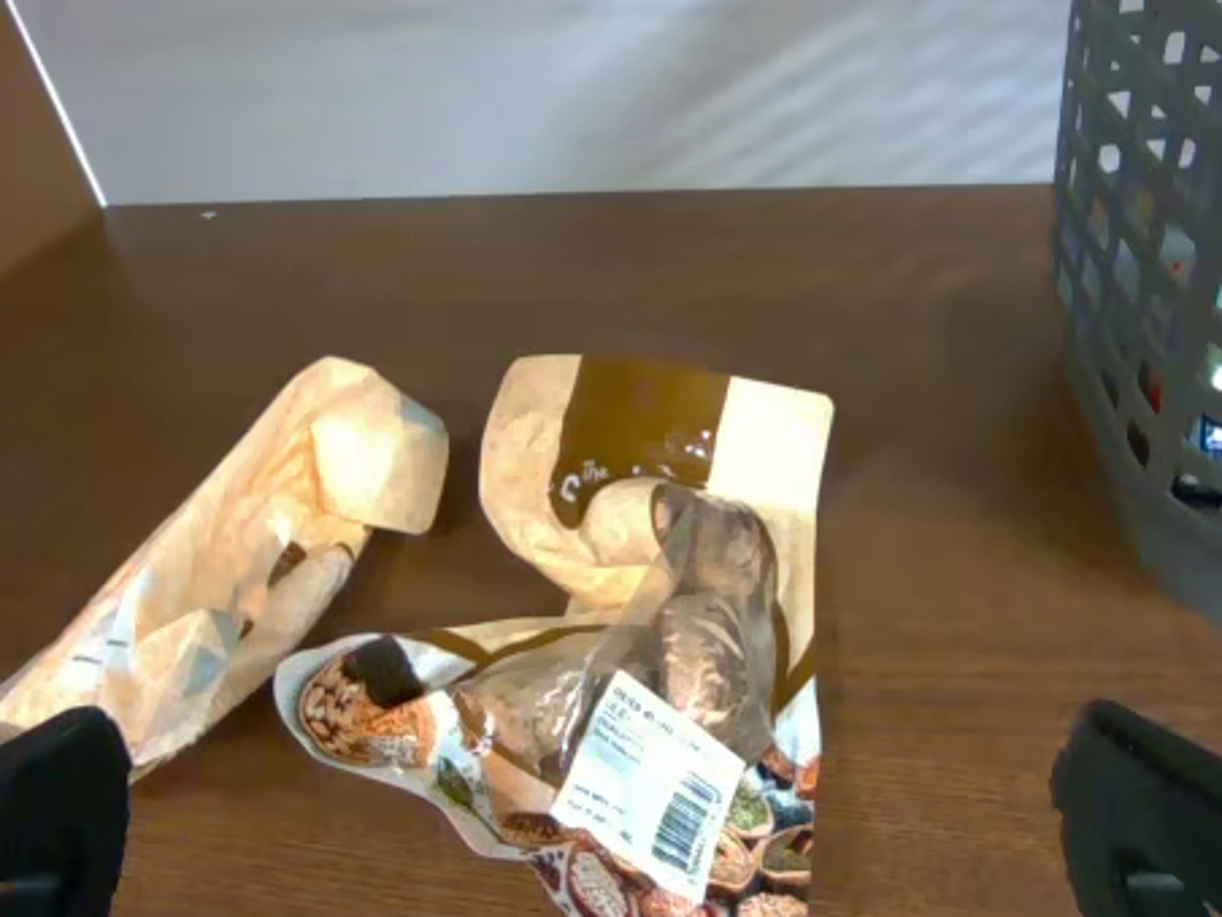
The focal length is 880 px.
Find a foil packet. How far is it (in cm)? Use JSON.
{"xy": [341, 480], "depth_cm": 33.3}
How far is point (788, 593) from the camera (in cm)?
29.9
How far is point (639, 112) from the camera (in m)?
0.584
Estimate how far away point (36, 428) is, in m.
0.446
